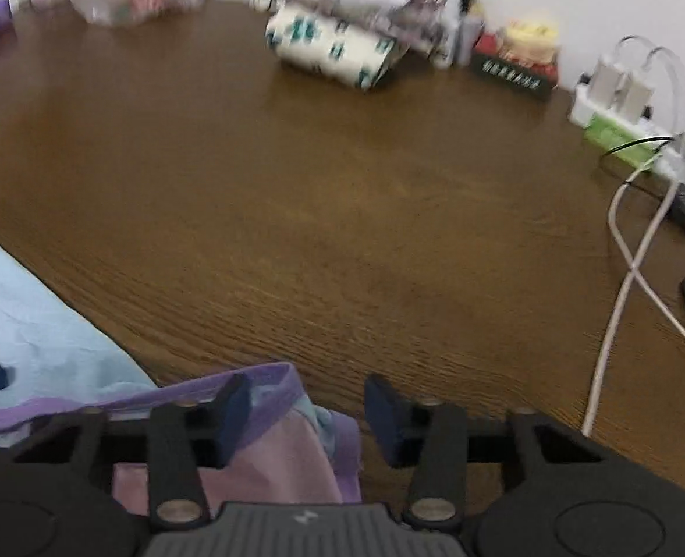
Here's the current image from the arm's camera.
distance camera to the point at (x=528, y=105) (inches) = 17.6
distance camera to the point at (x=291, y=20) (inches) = 15.0
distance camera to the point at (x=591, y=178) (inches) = 14.6
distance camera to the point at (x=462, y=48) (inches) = 18.9
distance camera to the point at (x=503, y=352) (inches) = 9.5
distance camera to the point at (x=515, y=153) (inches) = 14.8
